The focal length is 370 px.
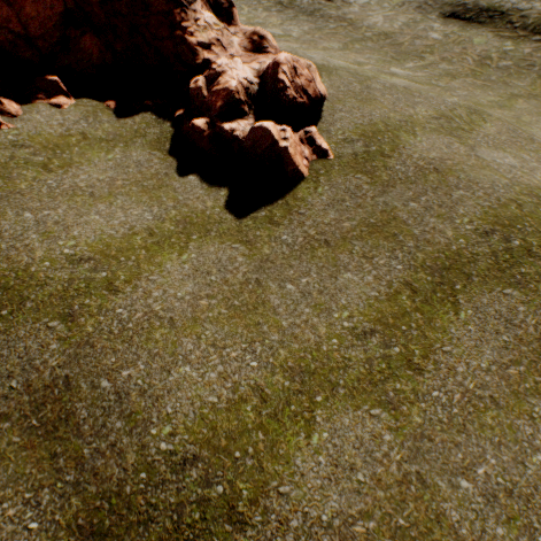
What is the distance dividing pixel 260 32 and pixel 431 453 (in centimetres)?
952

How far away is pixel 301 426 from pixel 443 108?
30.4ft

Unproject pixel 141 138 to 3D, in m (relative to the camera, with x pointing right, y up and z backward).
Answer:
(-2.92, 2.99, -7.80)

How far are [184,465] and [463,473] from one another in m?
3.29

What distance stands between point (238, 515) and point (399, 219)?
17.1 feet

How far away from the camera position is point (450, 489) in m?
4.72

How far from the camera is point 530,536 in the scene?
461 centimetres

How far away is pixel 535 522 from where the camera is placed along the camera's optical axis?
468 centimetres

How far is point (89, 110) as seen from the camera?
25.7ft

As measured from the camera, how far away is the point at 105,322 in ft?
16.3

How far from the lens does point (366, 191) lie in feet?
23.8

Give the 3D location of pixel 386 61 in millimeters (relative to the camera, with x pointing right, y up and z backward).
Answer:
(6290, 11537, -19967)

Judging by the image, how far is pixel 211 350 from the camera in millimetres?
5110

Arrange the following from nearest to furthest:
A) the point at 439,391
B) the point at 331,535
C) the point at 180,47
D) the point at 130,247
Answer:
the point at 331,535
the point at 439,391
the point at 130,247
the point at 180,47

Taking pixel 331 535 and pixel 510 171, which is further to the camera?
pixel 510 171

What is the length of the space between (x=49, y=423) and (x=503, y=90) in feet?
73.1

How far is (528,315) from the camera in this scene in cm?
603

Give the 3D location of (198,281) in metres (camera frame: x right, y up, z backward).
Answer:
(-1.15, -0.16, -5.70)

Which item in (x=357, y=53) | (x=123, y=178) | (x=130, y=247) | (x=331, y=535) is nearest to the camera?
(x=331, y=535)

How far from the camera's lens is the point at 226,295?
224 inches

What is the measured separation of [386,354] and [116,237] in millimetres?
4556

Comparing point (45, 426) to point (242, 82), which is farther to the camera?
point (242, 82)

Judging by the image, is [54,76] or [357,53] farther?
[357,53]
